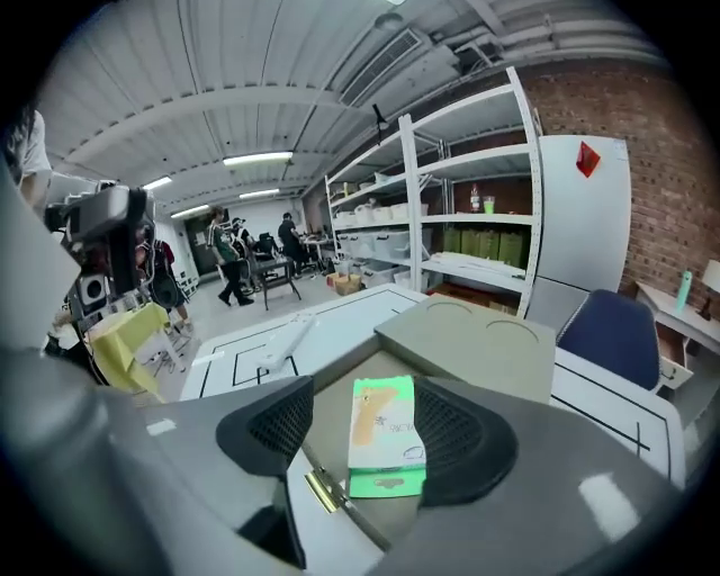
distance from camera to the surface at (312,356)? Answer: Roughly 28.7 centimetres.
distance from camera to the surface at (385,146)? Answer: Roughly 144.3 centimetres.
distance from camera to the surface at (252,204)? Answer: Roughly 485.7 centimetres.
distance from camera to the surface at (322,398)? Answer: Roughly 20.2 centimetres.
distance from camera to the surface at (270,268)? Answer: Roughly 227.9 centimetres.
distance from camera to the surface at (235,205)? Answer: Roughly 467.3 centimetres.
